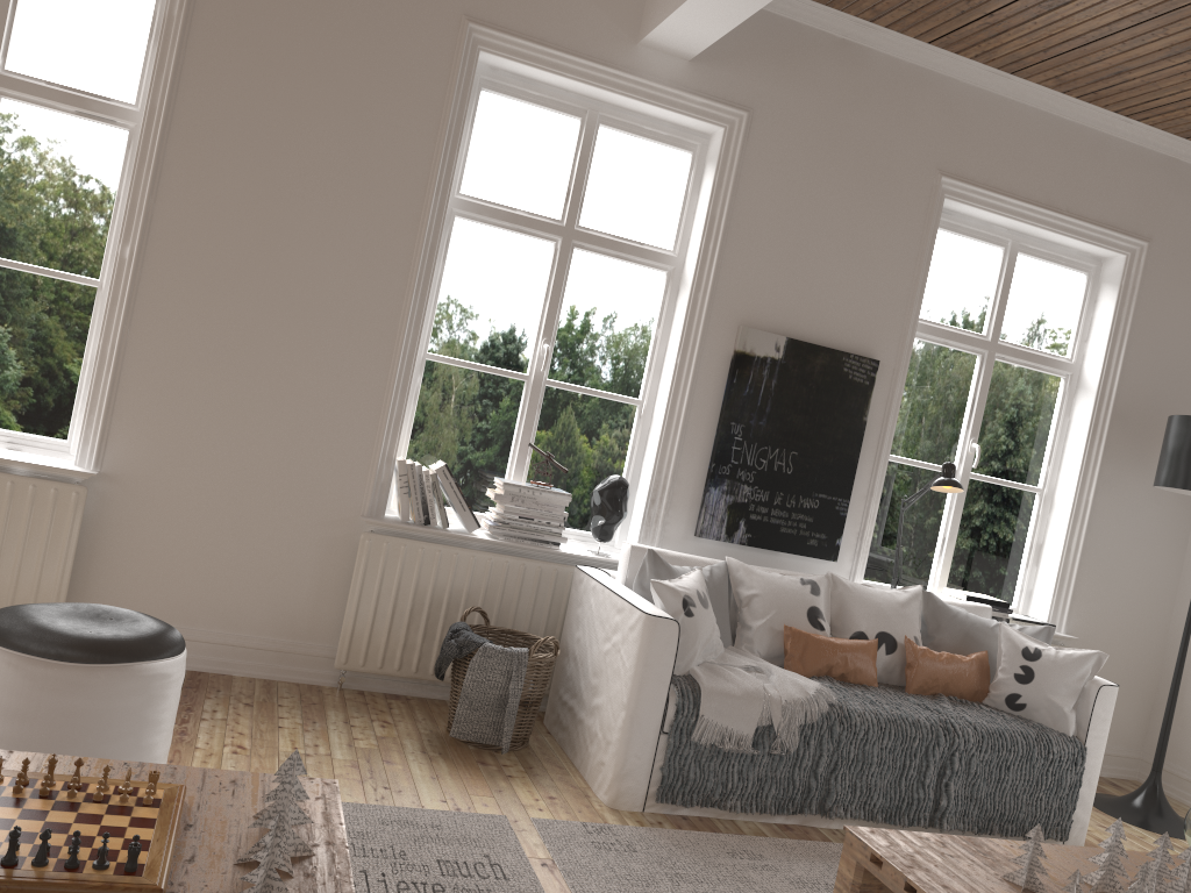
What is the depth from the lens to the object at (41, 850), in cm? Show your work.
Opposite edges: (44, 828), (40, 867)
Physical size across the line of sight ≈ 6.1 cm
Size in pixels = √((44 - 40)² + (867 - 828)²) = 39 px
Focal length ≈ 1030 px
Distance from the camera = focal length × physical size / size in pixels = 1030 × 6.1 / 39 = 161.1 cm
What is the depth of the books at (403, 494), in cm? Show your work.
Opposite edges: (401, 459), (406, 522)
Physical size across the line of sight ≈ 25.0 cm
Size in pixels = √((406 - 401)² + (522 - 459)²) = 63 px
Distance from the camera = focal length × physical size / size in pixels = 1030 × 25.0 / 63 = 408.7 cm
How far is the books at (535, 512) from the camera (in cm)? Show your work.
Opposite edges: (494, 509), (567, 516)
Physical size across the line of sight ≈ 29.7 cm
Size in pixels = √((567 - 494)² + (516 - 509)²) = 73 px
Distance from the camera = focal length × physical size / size in pixels = 1030 × 29.7 / 73 = 419.1 cm
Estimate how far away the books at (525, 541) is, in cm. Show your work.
Opposite edges: (488, 535), (560, 546)
Physical size across the line of sight ≈ 29.4 cm
Size in pixels = √((560 - 488)² + (546 - 535)²) = 73 px
Distance from the camera = focal length × physical size / size in pixels = 1030 × 29.4 / 73 = 414.8 cm
